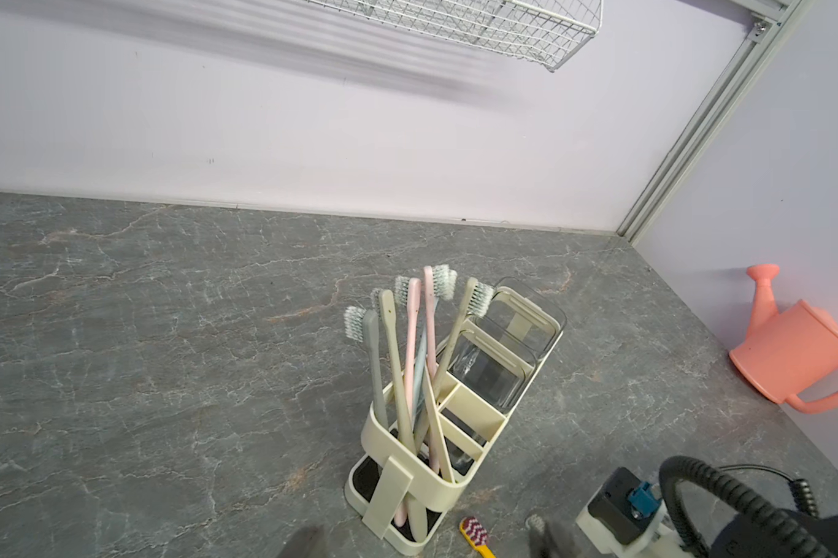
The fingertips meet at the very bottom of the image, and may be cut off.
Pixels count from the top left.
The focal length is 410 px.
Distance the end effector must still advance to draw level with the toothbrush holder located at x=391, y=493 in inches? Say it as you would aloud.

Six inches

